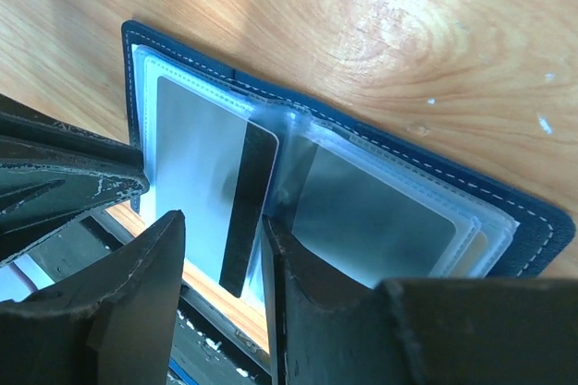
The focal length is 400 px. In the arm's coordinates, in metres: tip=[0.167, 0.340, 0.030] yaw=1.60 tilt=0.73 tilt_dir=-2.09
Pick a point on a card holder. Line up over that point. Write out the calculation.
Card holder: pixel (253, 150)
Where the gripper would land: (235, 210)
Gap right in the picture ≈ 0.008 m
Gap up in the picture ≈ 0.029 m
Picture right, in the arm's axes = (cos(yaw), sin(yaw)) = (cos(1.60), sin(1.60)) = (-0.029, 1.000)
Picture up, in the arm's axes = (-sin(yaw), cos(yaw)) = (-1.000, -0.029)
Move = gap right * picture right + gap up * picture up = 0.008 * (-0.029, 1.000) + 0.029 * (-1.000, -0.029) = (-0.029, 0.007) m
Goal = tip + move = (0.167, 0.340) + (-0.029, 0.007) = (0.138, 0.347) m
Length of the move = sqrt((-0.029)^2 + 0.007^2) = 0.030 m
Already lined up (within 0.02 m)? 0.030 >= 0.02, so no
